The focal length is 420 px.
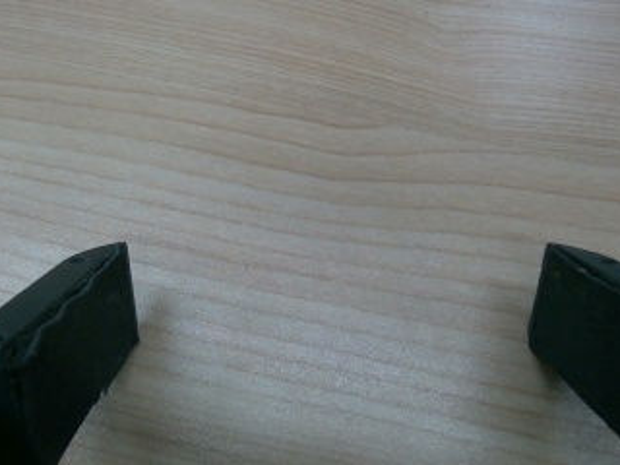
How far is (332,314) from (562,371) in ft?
0.152

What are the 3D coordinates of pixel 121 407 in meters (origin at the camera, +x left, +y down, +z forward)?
(0.040, 0.037, 0.088)

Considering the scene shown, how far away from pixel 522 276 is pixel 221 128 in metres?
0.090

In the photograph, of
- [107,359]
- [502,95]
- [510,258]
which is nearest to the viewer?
[107,359]

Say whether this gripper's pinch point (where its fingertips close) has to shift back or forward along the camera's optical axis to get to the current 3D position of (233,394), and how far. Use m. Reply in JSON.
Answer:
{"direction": "back", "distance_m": 0.023}

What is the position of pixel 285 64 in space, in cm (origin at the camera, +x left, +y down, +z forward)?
(0.8, -5.4, 13.4)

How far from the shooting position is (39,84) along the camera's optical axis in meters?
0.129

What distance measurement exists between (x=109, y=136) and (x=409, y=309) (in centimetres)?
9.6

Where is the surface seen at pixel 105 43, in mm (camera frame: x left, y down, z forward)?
(68, -63, 137)

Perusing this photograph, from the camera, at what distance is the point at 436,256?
0.106m

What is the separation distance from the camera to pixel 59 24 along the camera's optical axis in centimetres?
14.1

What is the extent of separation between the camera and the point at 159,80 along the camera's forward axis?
13.0cm

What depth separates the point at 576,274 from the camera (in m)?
0.074

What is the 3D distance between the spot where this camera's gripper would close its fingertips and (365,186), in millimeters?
21

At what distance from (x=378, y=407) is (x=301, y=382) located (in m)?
0.017

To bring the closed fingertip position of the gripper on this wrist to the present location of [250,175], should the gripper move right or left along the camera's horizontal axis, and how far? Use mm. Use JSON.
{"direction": "left", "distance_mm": 21}

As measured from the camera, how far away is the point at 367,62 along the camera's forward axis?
136 mm

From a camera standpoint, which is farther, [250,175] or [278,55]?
[278,55]

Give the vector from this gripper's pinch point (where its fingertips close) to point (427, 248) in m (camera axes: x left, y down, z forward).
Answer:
(-0.024, -0.002, -0.006)

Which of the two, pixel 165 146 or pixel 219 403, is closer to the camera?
pixel 219 403

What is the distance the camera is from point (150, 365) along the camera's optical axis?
92 millimetres

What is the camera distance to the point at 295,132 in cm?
12.2

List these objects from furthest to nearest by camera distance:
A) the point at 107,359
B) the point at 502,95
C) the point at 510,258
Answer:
the point at 502,95, the point at 510,258, the point at 107,359

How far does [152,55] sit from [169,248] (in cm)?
7.1

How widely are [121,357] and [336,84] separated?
9.8 centimetres

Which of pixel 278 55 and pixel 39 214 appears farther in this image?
pixel 278 55

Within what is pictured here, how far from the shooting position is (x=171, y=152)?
0.118 meters
